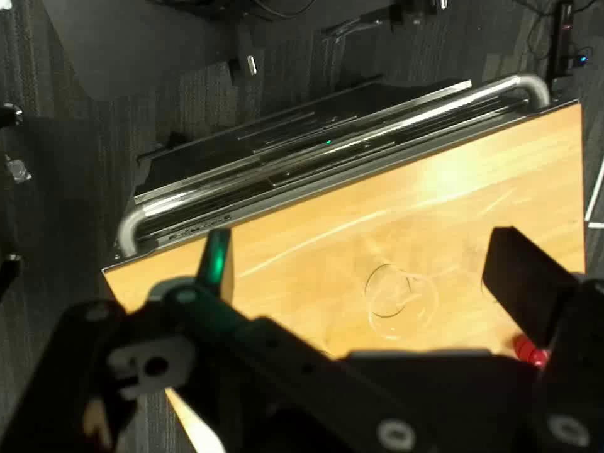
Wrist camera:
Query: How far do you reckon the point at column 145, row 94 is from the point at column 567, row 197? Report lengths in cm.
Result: approx. 117.8 centimeters
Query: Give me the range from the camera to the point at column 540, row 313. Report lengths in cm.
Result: approx. 13.3 centimeters
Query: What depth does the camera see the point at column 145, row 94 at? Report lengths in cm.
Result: approx. 140.9 centimeters
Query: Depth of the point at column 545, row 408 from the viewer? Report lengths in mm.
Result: approx. 72 millimeters
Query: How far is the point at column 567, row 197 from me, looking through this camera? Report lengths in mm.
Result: approx. 733 millimeters
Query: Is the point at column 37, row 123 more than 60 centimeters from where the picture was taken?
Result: yes
